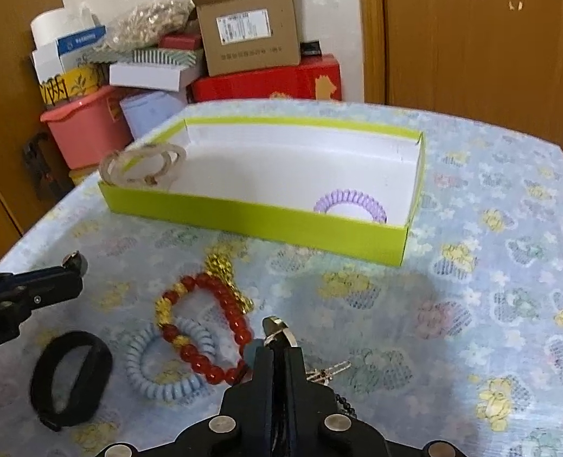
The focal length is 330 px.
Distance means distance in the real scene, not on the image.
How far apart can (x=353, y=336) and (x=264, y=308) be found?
0.181 ft

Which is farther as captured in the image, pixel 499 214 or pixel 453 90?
pixel 453 90

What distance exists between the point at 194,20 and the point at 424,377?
3.007 ft

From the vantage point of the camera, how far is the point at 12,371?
0.546 feet

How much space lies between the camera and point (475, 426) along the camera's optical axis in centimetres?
11.8

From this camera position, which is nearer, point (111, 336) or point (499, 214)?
point (111, 336)

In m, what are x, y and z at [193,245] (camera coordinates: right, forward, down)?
(-0.066, 0.245, 0.012)

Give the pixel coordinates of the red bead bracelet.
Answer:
(218, 339)

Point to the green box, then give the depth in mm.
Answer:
(254, 222), 232 mm

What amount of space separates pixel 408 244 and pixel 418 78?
0.889m

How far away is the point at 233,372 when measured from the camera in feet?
0.496

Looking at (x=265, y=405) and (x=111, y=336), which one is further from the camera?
(x=111, y=336)

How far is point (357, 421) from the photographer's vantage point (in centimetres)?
7.0

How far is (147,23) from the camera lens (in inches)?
26.29

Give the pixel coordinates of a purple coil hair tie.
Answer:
(351,198)

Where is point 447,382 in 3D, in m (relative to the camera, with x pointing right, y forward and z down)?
(0.085, 0.140, 0.075)

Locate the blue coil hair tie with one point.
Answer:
(168, 359)

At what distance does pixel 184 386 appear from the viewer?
15.0 cm

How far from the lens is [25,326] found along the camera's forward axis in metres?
0.199

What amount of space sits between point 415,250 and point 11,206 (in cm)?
94.4

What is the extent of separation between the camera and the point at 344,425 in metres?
0.069
